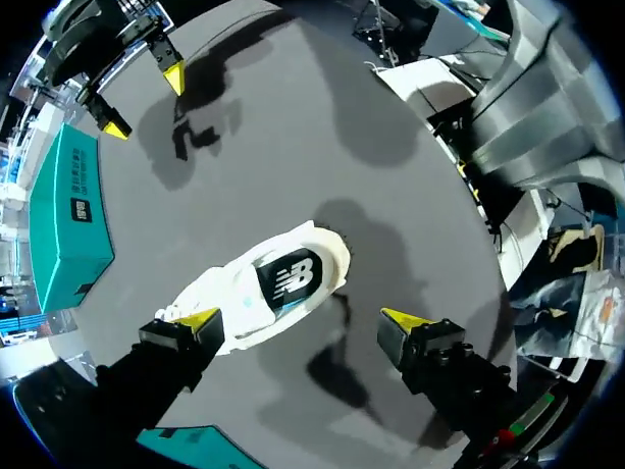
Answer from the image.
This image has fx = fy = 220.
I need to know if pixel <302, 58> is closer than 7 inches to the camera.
No.

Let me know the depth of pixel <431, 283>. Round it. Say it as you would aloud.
Eleven inches.

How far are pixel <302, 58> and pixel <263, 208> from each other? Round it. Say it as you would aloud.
Twelve inches.

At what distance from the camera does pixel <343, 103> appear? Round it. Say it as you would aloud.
Twelve inches.

